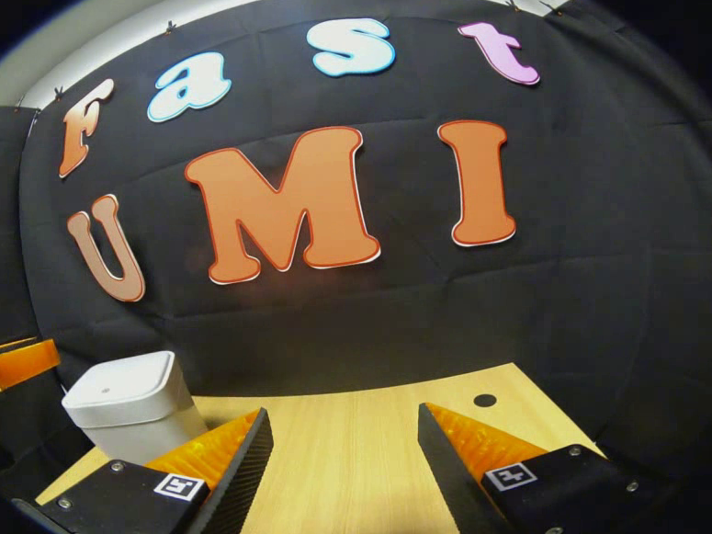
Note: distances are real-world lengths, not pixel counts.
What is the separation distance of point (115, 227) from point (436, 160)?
1.919 ft

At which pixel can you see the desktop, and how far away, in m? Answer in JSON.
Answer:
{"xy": [349, 479], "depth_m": 0.315}

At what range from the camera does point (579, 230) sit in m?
0.462

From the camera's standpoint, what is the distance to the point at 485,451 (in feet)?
0.279

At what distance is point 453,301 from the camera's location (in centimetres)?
50.2

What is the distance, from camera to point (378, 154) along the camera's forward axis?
1.426 ft

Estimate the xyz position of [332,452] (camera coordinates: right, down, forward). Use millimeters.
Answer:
(-31, 327, 378)

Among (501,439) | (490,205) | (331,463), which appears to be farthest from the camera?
(490,205)

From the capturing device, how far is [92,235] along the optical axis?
1.366 feet

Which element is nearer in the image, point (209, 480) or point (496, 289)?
point (209, 480)

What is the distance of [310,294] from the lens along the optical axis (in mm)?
490

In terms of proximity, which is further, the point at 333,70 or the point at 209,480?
the point at 333,70

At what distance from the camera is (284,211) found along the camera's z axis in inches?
17.68

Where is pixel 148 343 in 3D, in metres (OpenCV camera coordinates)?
(-0.428, 0.174, 0.487)

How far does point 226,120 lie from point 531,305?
2.200ft

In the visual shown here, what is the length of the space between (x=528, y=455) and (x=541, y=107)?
0.607 meters

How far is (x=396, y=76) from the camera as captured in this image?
0.396 meters

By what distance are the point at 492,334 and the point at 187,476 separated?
56.6 cm
